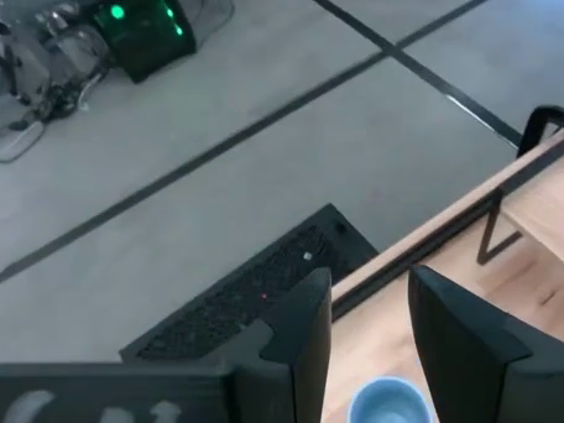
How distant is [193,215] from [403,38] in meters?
1.48

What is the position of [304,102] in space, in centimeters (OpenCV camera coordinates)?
(12.0, -55.4, 203.5)

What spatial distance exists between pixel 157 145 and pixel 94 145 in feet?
1.20

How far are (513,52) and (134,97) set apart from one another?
2.06 metres

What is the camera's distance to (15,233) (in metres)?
1.96

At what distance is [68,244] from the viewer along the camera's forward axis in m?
1.85

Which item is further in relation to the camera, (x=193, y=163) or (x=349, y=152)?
(x=193, y=163)

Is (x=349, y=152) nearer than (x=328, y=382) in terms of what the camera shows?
No

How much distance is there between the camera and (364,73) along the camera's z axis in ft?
6.77

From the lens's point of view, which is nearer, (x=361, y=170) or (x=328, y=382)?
(x=328, y=382)

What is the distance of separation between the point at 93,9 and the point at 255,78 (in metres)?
0.84

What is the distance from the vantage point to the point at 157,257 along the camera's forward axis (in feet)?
5.55

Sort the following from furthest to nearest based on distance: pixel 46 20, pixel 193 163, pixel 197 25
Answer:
pixel 197 25, pixel 46 20, pixel 193 163

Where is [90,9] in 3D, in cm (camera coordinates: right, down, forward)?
(-93.8, -100.2, 210.4)

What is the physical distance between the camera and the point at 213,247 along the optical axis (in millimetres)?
1658

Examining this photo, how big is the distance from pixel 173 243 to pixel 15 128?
138.9cm

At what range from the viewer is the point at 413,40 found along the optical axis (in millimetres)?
2127

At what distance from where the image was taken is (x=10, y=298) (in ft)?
5.75

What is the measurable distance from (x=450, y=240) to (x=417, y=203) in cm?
101.9

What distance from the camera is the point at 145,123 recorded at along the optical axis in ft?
7.21

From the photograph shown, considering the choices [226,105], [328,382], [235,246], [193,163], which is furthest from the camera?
[226,105]

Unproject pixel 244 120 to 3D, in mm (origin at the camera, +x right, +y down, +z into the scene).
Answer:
(-183, -455, 2046)

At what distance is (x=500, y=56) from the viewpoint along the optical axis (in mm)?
1916
